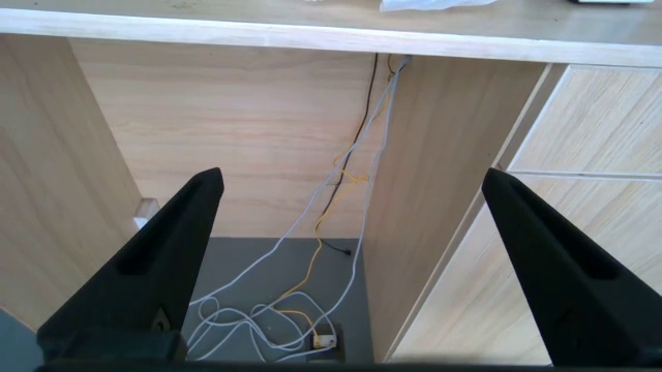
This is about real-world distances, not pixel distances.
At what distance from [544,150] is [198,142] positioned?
84.7cm

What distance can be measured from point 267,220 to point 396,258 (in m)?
0.552

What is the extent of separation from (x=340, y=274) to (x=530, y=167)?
2.899 feet

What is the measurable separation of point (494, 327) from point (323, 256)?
0.629 metres

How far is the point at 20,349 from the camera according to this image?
0.694 meters

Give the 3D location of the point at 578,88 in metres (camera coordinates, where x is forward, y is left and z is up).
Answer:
(0.308, -0.216, 0.094)

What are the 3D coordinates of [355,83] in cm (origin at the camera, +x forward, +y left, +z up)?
(83.8, -5.4, 26.8)

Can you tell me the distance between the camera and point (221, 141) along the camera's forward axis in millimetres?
958

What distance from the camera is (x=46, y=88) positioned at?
2.319 feet

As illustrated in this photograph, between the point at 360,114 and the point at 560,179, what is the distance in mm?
571

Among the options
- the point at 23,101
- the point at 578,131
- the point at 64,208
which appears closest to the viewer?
the point at 578,131

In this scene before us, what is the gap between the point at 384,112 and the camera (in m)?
0.879

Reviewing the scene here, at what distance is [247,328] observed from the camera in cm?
107.2

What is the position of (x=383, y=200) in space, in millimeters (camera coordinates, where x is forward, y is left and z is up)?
(954, -137, -18)

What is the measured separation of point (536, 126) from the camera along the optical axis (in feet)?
1.109

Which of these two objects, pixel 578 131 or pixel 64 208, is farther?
pixel 64 208

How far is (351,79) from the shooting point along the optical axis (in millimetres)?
831

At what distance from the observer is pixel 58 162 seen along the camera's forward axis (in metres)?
0.741

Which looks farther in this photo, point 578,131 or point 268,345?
point 268,345

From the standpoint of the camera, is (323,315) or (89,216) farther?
(323,315)

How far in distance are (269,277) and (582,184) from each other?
0.960 meters

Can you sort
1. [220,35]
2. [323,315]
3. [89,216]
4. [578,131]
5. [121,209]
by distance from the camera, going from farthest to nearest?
[323,315], [121,209], [89,216], [578,131], [220,35]

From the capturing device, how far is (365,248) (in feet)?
3.906
